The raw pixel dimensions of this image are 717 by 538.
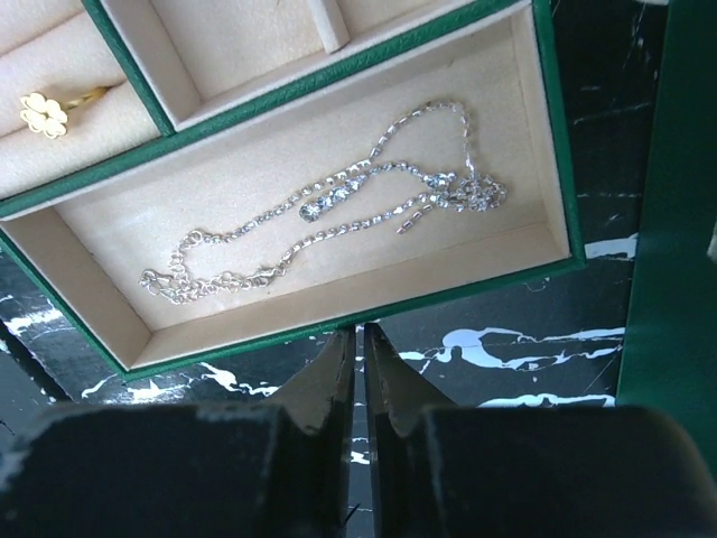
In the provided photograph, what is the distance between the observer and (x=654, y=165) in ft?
0.387

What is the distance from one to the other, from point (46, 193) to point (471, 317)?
0.135 metres

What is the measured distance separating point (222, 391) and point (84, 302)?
6.9 cm

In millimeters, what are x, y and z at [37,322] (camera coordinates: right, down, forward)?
(-131, 19, 174)

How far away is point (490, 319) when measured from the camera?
0.512ft

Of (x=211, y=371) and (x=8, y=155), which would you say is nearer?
(x=8, y=155)

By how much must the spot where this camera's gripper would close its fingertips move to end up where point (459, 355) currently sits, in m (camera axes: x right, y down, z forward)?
(0.038, 0.012, 0.017)

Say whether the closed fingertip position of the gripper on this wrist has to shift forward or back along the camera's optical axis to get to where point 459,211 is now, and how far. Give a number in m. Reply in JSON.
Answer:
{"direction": "back", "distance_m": 0.019}

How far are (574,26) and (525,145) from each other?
29 mm

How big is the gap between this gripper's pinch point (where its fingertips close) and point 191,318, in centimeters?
6.1

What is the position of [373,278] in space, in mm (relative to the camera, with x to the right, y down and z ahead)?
(3, 2, 140)

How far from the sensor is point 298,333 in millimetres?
137

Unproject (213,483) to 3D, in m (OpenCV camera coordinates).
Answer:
(-0.011, 0.015, 0.031)

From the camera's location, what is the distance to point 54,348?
7.16 inches

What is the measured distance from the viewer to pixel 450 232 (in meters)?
0.134

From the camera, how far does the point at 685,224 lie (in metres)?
0.107

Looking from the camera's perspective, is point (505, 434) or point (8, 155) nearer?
point (505, 434)

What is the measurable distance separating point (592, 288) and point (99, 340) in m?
0.165

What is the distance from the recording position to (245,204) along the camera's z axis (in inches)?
5.25

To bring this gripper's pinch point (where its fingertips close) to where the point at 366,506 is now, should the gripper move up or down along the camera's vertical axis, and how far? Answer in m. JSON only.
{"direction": "down", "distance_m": 0.102}

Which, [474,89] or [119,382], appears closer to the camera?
[474,89]

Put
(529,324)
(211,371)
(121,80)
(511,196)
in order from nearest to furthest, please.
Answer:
(121,80) → (511,196) → (529,324) → (211,371)

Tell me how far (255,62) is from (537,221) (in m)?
0.089

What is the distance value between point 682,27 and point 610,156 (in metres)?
0.033

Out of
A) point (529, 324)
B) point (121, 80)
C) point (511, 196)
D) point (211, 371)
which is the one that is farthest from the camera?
point (211, 371)

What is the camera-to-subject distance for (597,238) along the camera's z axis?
5.34 inches

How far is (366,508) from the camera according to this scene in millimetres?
229
